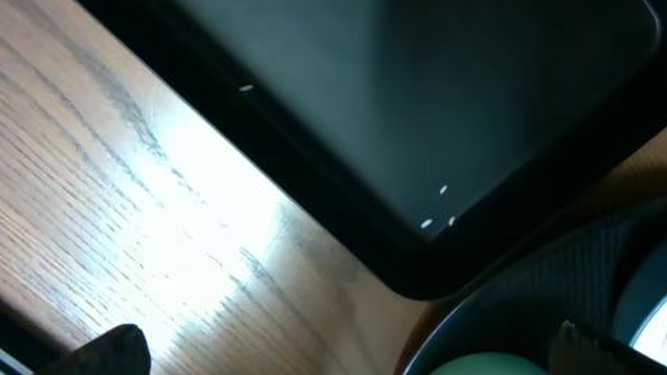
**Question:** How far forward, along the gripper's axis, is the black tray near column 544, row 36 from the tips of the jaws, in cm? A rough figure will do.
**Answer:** About 16 cm, forward only.

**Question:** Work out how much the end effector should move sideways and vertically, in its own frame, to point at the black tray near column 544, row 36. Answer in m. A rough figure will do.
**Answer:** The sideways and vertical offset from the gripper's axis to the black tray near column 544, row 36 is 0.09 m to the right and 0.04 m up.

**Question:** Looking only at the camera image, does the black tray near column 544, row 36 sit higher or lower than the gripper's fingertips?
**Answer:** The black tray near column 544, row 36 is higher in the camera image.

